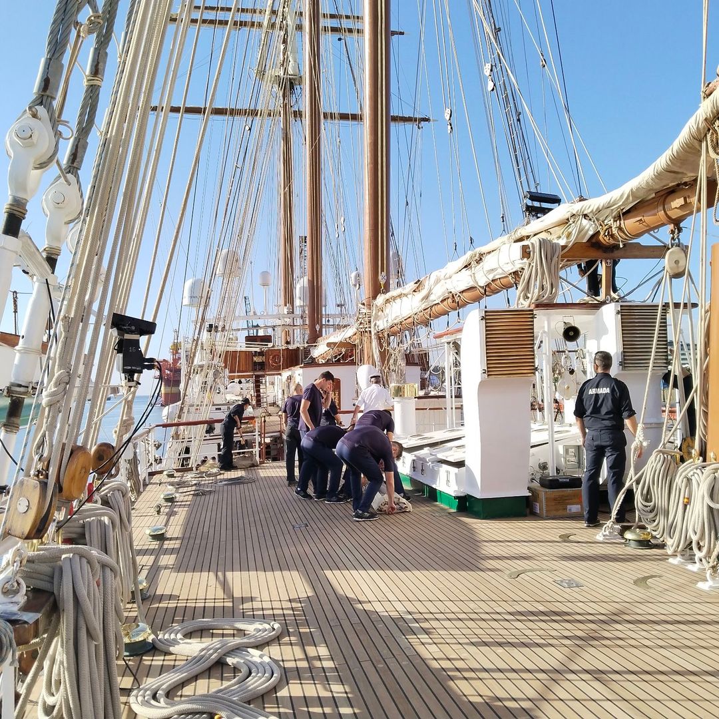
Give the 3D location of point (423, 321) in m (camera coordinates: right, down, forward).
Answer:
(0.88, -0.51, 8.41)

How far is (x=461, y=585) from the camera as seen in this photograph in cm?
382

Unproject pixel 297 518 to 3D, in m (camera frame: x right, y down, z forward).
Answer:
(-0.60, 1.55, 6.04)

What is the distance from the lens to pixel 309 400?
23.2ft

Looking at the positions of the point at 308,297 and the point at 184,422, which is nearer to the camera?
the point at 184,422

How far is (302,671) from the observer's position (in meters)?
2.71

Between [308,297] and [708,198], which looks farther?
[308,297]

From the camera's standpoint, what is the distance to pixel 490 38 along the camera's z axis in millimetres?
8328

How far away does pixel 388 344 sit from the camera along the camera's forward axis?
10.2 m

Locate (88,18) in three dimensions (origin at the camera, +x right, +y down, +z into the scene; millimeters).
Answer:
(-1198, -1504, 2725)

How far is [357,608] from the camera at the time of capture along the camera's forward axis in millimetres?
3477

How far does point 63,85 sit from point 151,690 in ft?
8.76

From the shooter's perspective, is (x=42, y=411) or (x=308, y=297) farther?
(x=308, y=297)

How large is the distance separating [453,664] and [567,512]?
3229 mm

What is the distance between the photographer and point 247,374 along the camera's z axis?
1981 cm

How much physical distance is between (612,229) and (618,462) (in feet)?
6.18

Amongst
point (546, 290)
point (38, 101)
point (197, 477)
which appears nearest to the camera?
point (38, 101)

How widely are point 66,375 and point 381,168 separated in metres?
8.29

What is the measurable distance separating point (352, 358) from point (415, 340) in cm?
614

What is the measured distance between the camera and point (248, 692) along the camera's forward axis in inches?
96.9

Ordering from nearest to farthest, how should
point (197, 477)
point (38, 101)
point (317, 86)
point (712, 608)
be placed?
1. point (38, 101)
2. point (712, 608)
3. point (197, 477)
4. point (317, 86)

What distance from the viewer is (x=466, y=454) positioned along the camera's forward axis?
19.2 feet

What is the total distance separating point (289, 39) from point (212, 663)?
623 inches
